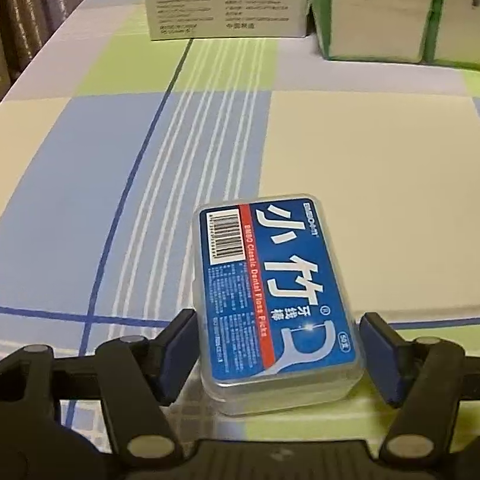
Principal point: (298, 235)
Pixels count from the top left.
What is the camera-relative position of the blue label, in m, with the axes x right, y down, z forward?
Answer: (-0.002, 0.032, 0.145)
